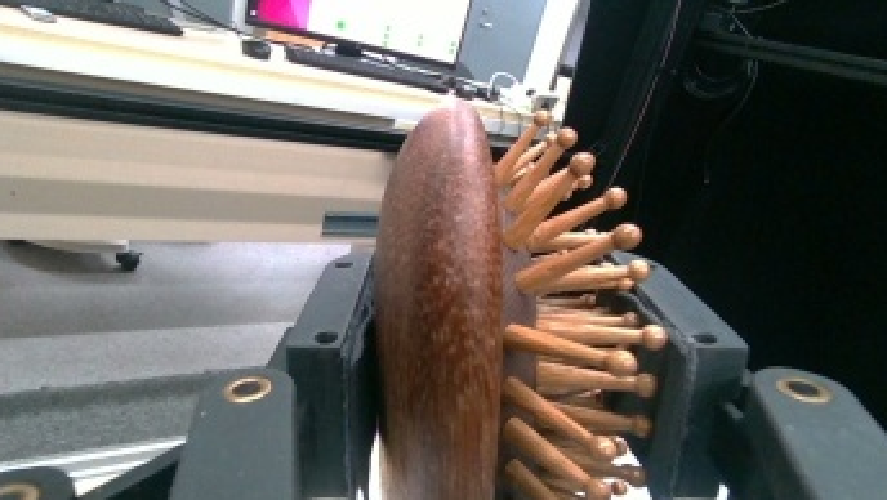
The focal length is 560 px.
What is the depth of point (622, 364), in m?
0.086
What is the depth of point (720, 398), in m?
0.081
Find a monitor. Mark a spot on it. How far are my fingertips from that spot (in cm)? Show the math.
Where the fingertips would meet: pixel (481, 299), depth ≈ 11.4 cm
Monitor: pixel (382, 3), depth ≈ 153.3 cm
Ahead = object depth − fingertip depth = 153.3 − 11.4 = 141.9 cm
Right of the fingertips ≈ -15.1 cm
Down from the fingertips ≈ -72.0 cm
Distance = √(ahead² + right² + down²) = √(141.9² + (-15.1)² + (-72.0)²) = 159.8 cm
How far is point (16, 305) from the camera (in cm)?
142.8
